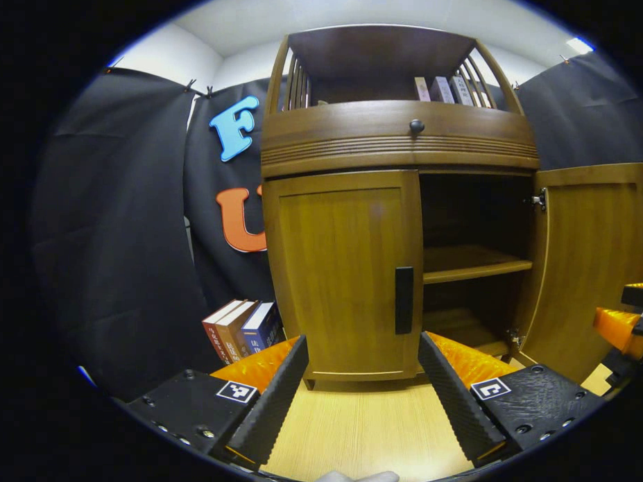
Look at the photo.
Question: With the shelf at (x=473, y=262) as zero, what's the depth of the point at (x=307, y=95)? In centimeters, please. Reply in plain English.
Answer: The camera's distance to the point at (x=307, y=95) is greater than its distance to the shelf at (x=473, y=262) by 21.8 cm.

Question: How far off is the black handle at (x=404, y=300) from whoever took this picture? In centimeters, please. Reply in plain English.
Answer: The camera sees the black handle at (x=404, y=300) at a depth of 33.0 cm.

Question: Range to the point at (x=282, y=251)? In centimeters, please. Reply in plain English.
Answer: The camera is separated from the point at (x=282, y=251) by 37.5 cm.

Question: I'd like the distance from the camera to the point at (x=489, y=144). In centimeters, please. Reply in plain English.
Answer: The z-distance from the camera to the point at (x=489, y=144) is 27.2 cm.

